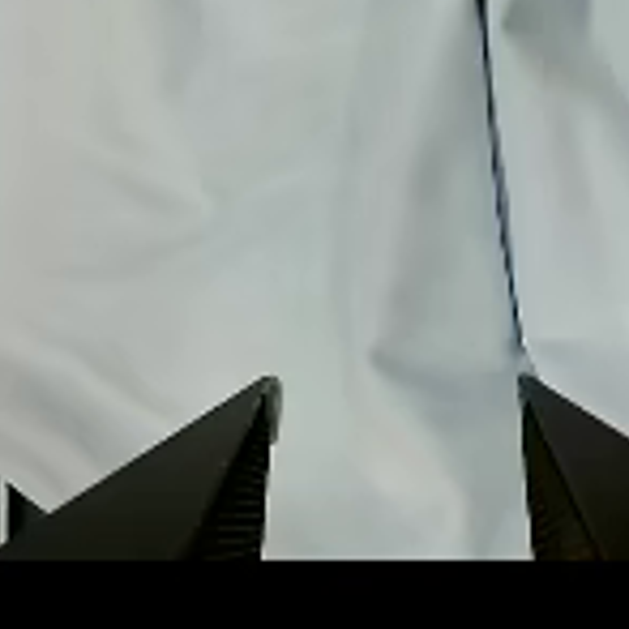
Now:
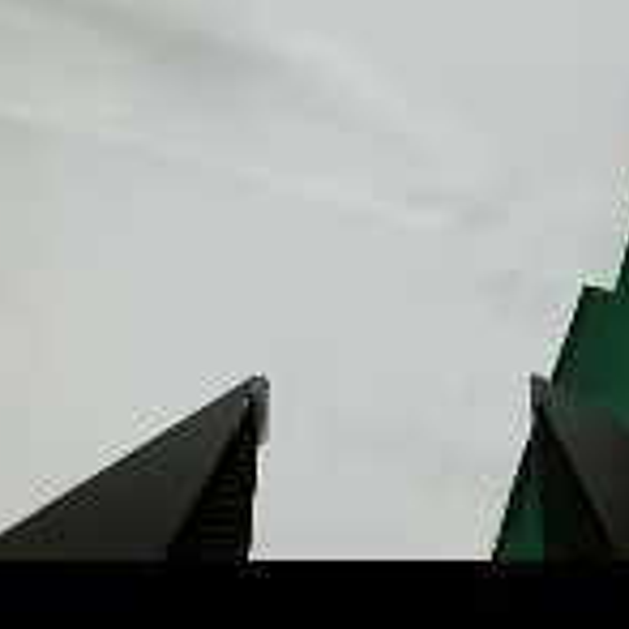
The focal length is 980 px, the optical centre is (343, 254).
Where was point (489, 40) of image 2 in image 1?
out of view
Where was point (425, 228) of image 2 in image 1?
out of view
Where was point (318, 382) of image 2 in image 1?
out of view
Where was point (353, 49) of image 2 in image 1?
out of view
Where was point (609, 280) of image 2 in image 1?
out of view
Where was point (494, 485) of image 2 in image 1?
out of view
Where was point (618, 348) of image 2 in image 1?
out of view
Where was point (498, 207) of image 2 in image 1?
out of view
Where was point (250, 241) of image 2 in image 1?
out of view
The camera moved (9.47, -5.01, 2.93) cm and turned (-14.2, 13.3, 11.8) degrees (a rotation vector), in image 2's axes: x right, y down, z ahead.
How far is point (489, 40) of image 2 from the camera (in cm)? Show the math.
In image 1: out of view, so can't triangulate
Depth by eye ≈ 24.9 cm
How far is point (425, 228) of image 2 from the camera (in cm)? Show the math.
In image 1: out of view, so can't triangulate
Depth by eye ≈ 27.0 cm
